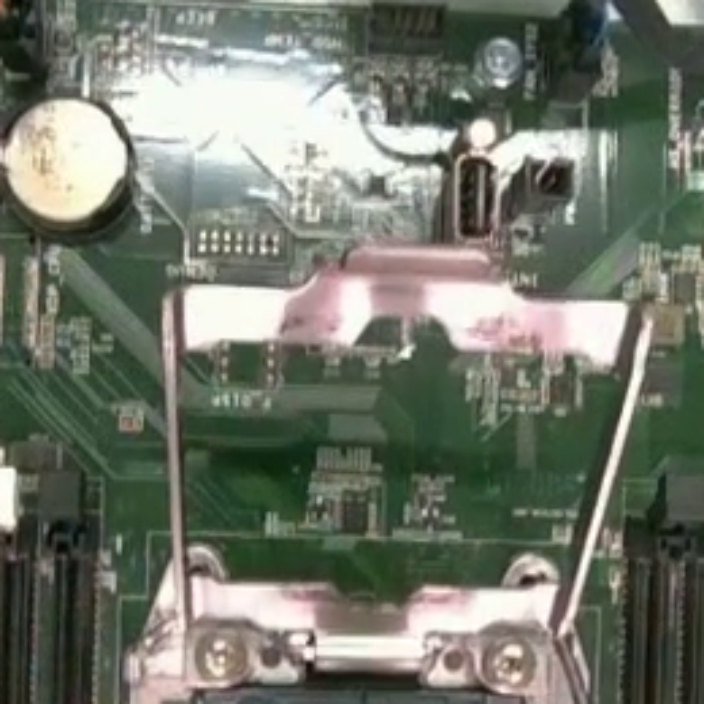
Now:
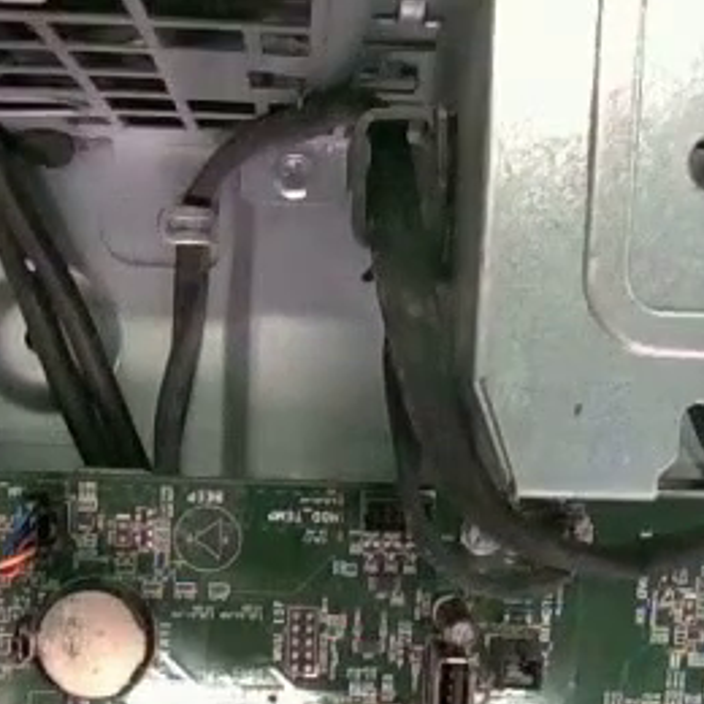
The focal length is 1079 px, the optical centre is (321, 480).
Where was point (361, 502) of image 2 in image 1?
[365, 27]
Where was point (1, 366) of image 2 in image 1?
out of view
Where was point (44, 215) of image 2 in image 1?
out of view
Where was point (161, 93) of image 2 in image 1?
out of view
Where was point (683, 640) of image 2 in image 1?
out of view
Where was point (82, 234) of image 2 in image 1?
out of view
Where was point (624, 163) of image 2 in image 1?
out of view
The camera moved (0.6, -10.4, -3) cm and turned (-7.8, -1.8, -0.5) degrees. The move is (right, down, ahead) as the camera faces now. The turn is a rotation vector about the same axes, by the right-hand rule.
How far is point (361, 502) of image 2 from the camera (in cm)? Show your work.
Same point in image 1: (365, 27)
Lens distortion: small
Without the rotation = (365, 27) rotated by (7.8, 1.8, 0.5) degrees = (408, -158)
Parallax in y = -158 - 502 = -660 px
Pixels from centre = -158 - 480 = -638 px
Depth = (focal length · move down - pixels from centre · move ahead) / parallax = (1079 · (-10.4) - (-638) · (-3)) / (-660) = (-11221.6 - 1914) / (-660) = -13135.6 / (-660) = 19.9 cm
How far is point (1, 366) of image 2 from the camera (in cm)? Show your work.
Same point in image 1: out of view, so can't triangulate
Estimated depth ≈ 20.8 cm
